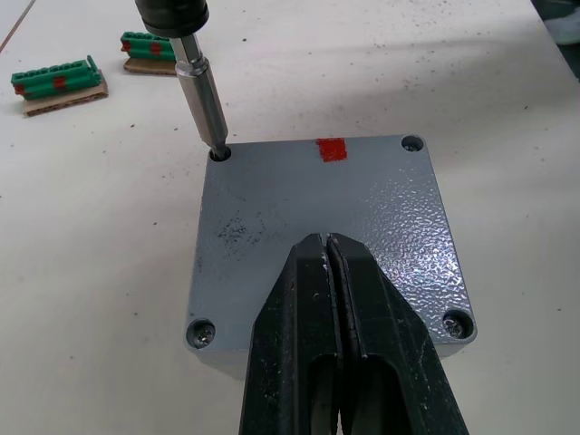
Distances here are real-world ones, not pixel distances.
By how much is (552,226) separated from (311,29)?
0.191m

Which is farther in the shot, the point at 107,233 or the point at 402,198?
the point at 107,233

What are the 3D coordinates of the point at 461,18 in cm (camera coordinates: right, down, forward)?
(12.2, -14.1, 25.0)

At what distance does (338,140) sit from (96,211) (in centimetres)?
12.4

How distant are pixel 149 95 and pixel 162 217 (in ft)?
0.298

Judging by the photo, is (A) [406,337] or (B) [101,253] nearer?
(A) [406,337]

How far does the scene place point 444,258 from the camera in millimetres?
99

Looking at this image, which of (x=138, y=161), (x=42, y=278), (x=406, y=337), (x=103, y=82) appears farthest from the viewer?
(x=103, y=82)

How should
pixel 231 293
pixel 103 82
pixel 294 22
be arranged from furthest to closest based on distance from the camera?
pixel 294 22 > pixel 103 82 > pixel 231 293

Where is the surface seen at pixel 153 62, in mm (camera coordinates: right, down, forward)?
(-87, -98, 226)

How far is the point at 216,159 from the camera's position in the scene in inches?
4.81

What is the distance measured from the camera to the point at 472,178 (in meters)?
0.176

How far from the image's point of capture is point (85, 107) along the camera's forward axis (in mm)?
212

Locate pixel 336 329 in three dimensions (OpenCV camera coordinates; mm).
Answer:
(8, 20, 63)

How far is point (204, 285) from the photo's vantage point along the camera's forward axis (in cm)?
9.9

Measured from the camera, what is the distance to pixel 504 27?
24.3 centimetres

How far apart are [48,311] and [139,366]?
0.159 feet

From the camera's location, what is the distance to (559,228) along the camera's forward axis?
0.160 meters

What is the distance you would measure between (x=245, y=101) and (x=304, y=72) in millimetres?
44

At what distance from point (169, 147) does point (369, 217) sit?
0.424ft

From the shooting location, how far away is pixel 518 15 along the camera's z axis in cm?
25.0

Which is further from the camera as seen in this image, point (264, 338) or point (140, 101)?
point (140, 101)

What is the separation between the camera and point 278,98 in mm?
211
